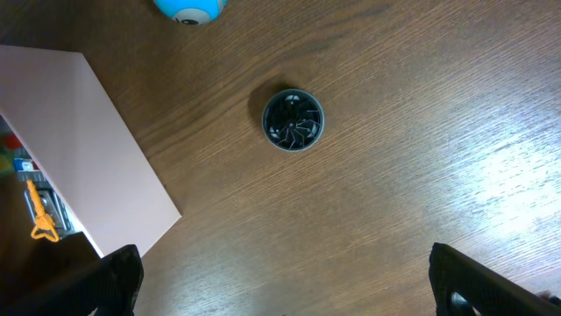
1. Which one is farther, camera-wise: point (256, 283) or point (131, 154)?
It would be point (256, 283).
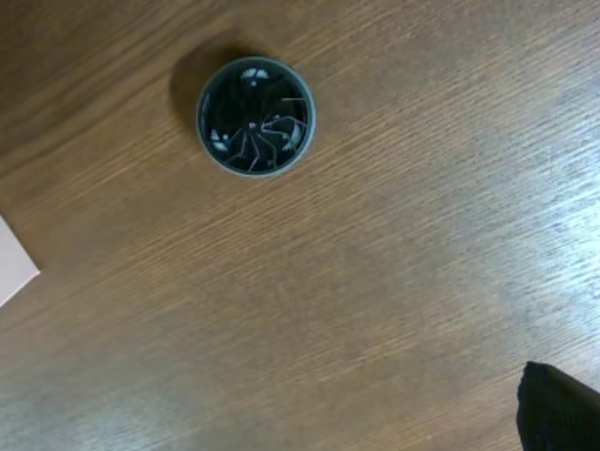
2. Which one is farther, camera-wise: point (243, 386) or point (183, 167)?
It would be point (243, 386).
